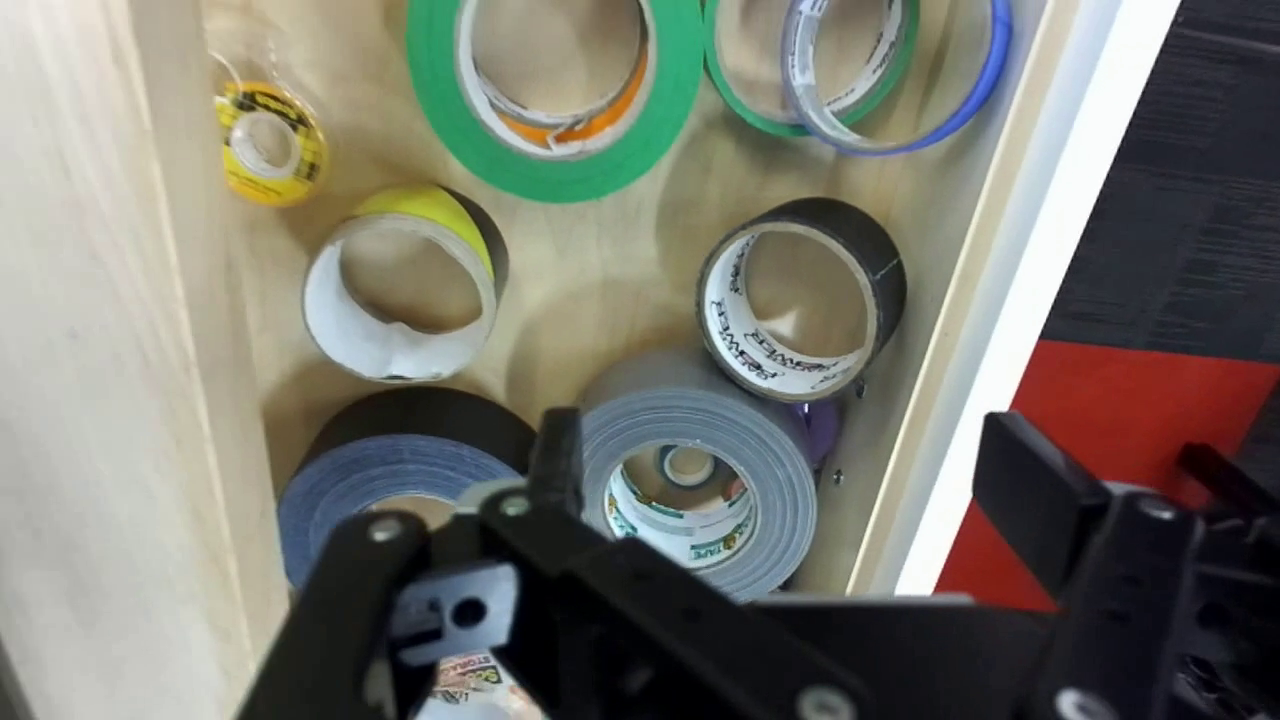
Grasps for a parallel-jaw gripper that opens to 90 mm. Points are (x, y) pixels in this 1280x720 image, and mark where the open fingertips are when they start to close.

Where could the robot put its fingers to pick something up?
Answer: [[323, 229], [498, 329]]

